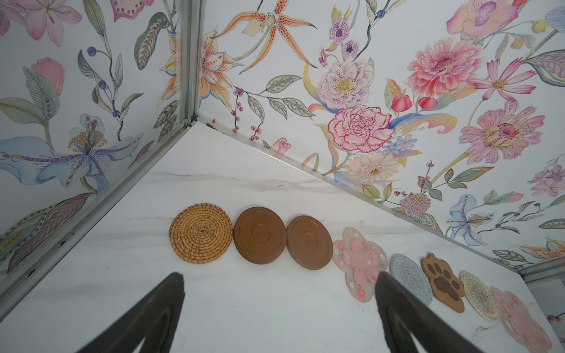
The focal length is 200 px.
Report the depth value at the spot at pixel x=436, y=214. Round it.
63 cm

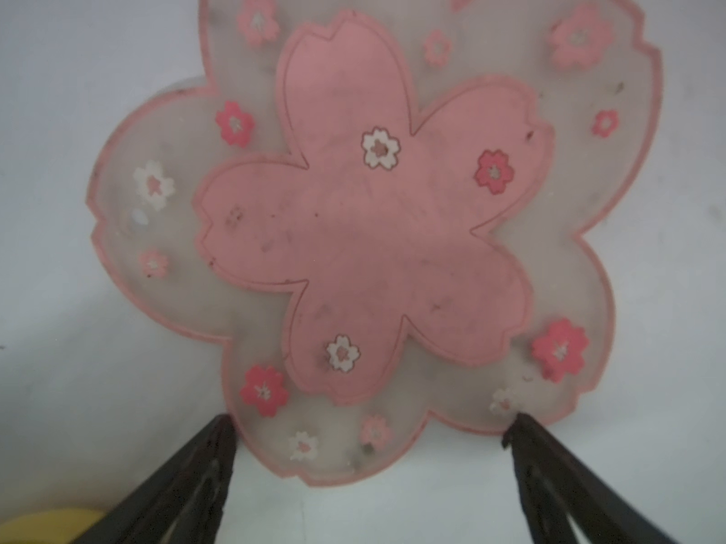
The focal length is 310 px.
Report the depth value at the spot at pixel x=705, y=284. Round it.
9 cm

